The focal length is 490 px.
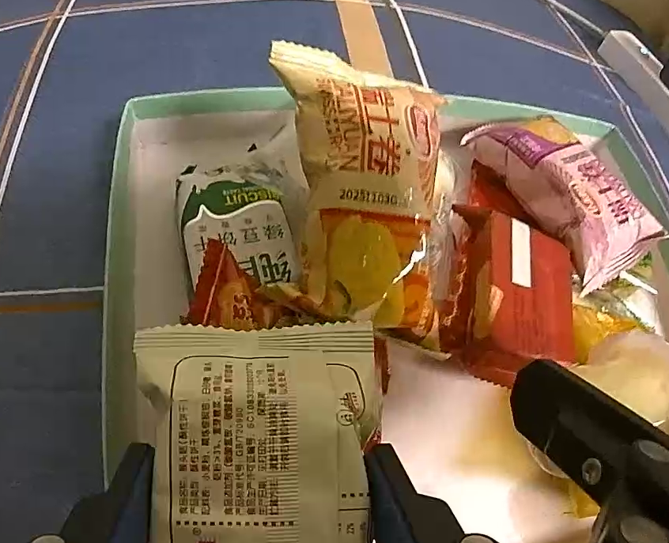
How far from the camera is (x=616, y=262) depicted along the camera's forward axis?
0.632 feet

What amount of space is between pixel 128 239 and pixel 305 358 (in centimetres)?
10.7

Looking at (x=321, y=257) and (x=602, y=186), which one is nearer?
(x=321, y=257)

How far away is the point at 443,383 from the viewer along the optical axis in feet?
0.63

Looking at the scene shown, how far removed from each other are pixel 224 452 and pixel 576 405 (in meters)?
0.08

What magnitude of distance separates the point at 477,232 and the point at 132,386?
5.89 inches

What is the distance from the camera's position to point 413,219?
14.0 centimetres

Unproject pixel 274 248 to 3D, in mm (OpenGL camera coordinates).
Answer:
(-22, 9, -180)

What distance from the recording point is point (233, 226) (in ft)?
0.59

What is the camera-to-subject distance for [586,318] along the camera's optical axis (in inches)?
7.44

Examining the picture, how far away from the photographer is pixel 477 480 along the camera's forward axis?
0.18 meters

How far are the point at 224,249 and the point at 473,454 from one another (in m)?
0.12

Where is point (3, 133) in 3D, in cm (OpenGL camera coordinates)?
(-17.9, 8.4, -21.8)

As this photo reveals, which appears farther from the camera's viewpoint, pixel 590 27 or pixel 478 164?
pixel 590 27

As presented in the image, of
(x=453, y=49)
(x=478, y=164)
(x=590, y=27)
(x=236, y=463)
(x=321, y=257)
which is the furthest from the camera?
(x=590, y=27)

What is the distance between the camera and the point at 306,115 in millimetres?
141

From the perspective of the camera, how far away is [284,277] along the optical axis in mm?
175

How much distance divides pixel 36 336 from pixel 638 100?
486 millimetres

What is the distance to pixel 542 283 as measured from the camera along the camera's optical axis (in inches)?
7.09

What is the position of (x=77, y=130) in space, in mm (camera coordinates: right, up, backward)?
(-133, 80, -226)

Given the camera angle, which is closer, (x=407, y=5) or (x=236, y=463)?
(x=236, y=463)

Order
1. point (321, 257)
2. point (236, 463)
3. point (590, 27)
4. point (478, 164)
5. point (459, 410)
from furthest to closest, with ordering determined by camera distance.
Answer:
point (590, 27) > point (478, 164) > point (459, 410) > point (321, 257) > point (236, 463)

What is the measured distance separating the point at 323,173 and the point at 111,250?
0.281 ft
